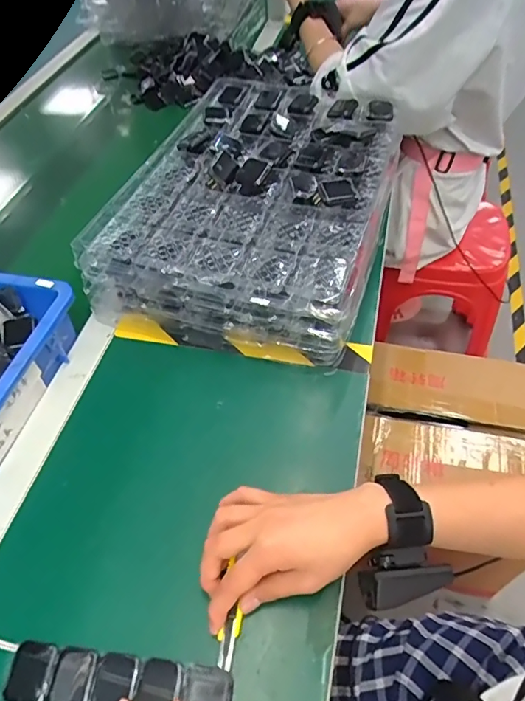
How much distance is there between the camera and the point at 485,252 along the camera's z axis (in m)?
1.05

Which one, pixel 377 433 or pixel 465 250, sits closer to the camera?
pixel 377 433

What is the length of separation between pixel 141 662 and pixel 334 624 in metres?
0.15

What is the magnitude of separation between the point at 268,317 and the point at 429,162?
0.59 meters

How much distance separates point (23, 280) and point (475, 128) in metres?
0.75

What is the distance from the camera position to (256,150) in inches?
26.27

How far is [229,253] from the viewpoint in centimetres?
53.2

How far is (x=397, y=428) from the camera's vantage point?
826mm

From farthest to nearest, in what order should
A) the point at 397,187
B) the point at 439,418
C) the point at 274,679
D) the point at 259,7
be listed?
the point at 259,7 → the point at 397,187 → the point at 439,418 → the point at 274,679

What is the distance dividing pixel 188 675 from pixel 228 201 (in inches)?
19.24

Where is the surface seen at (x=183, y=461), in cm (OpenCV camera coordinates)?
(-7.8, 11.0, 47.8)

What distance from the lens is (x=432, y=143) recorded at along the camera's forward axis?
854 millimetres

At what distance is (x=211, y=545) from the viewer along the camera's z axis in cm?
37.9

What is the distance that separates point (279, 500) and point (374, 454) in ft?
1.39

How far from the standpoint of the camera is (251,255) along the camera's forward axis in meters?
0.53

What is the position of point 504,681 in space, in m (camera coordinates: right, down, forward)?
(0.228, 0.311, 0.455)

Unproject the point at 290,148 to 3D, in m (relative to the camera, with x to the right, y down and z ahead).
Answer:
(0.039, -0.278, 0.667)

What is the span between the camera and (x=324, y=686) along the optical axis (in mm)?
351

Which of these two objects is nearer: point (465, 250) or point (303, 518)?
point (303, 518)

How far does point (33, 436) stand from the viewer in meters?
0.49

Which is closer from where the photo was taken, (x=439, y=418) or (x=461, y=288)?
(x=439, y=418)

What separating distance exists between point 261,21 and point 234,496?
126.7cm

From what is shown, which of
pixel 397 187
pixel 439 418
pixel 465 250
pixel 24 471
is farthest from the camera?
pixel 465 250
